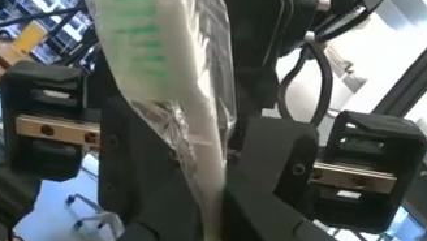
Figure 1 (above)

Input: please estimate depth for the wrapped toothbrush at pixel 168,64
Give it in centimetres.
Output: 8.4cm
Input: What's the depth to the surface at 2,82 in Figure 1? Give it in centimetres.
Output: 17.5cm
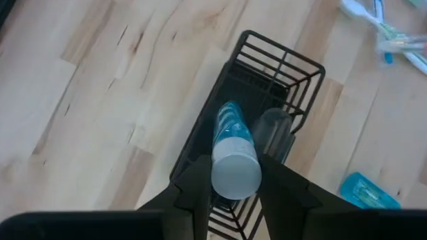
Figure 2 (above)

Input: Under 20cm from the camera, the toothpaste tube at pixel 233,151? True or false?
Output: true
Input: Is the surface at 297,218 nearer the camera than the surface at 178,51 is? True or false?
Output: true
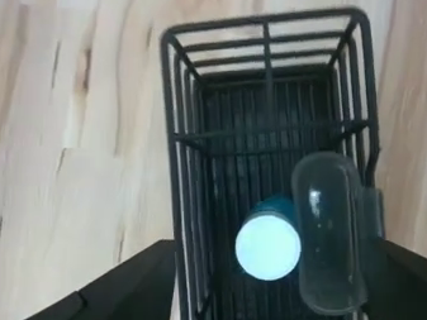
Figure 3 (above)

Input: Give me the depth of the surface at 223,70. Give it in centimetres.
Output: 25.1cm
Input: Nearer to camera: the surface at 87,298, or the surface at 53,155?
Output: the surface at 87,298
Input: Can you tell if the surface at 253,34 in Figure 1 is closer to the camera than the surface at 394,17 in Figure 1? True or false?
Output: true
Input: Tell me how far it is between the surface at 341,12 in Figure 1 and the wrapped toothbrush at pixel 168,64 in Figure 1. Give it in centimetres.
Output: 18.2cm
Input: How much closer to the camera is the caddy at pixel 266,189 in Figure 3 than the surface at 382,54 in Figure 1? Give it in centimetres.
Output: 334.4cm
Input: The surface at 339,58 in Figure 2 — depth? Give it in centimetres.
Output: 28.5cm
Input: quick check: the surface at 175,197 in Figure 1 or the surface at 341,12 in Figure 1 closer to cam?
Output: the surface at 175,197 in Figure 1
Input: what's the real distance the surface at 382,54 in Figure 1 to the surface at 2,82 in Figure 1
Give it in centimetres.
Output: 374.9cm
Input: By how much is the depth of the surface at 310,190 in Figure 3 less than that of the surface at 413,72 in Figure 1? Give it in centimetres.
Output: 52.6cm
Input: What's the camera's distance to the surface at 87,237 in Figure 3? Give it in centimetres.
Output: 25.6cm
